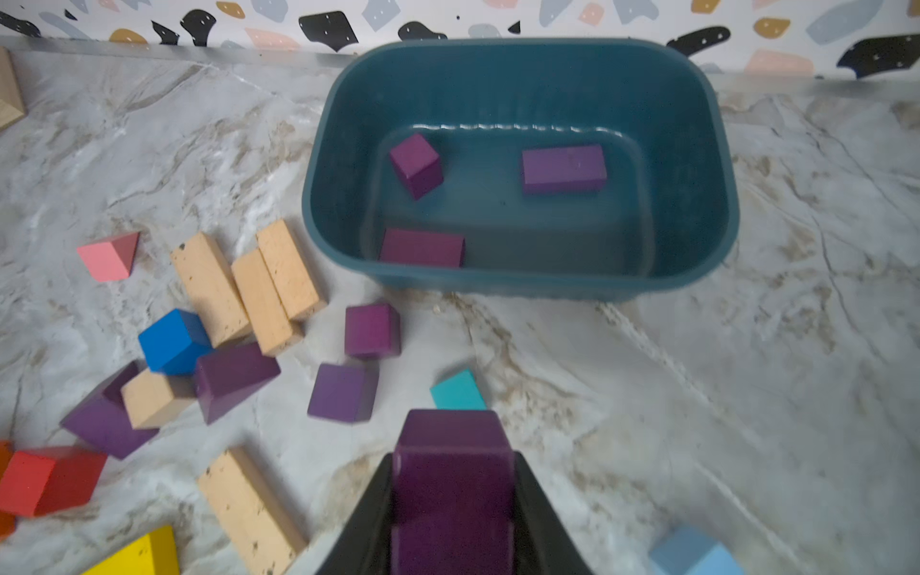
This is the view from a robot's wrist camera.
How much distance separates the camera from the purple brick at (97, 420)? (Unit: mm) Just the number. 206
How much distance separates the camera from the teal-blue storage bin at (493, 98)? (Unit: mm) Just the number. 254
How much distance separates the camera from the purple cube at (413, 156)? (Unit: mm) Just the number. 239
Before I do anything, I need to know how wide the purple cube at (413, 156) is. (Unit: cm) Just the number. 3.3
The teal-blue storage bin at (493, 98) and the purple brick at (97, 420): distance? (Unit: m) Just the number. 0.341
